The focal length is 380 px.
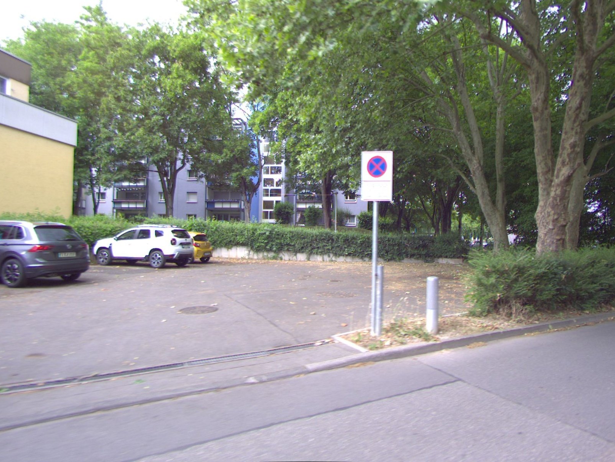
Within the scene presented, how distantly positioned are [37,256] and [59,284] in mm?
856

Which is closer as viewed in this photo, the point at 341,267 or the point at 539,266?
the point at 539,266

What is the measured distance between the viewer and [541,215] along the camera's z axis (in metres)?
10.1

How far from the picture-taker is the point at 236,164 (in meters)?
28.5

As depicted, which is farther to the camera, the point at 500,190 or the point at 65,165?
the point at 65,165

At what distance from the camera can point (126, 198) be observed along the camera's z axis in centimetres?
4746

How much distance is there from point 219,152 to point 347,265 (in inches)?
674

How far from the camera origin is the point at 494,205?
50.2 ft

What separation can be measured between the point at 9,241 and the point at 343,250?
578 inches

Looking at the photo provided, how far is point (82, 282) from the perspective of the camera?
410 inches

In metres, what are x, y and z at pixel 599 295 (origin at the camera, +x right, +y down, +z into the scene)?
(6.18, 1.31, 7.97)

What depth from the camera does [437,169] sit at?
19716mm

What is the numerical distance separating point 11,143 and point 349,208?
110ft

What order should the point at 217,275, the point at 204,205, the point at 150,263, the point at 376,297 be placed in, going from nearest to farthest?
the point at 376,297, the point at 217,275, the point at 150,263, the point at 204,205

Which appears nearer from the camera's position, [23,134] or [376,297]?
[376,297]

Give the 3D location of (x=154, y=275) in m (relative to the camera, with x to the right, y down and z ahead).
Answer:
(-4.79, 1.35, 11.89)

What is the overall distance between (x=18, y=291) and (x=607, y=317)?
1249 cm

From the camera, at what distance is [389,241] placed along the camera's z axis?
66.3 ft

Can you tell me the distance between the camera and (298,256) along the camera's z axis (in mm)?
21485

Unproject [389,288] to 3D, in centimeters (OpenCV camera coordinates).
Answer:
(212, 142, 970)

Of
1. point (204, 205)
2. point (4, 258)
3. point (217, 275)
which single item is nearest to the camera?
point (4, 258)

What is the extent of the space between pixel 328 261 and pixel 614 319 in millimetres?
12446

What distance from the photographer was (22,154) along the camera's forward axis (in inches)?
689
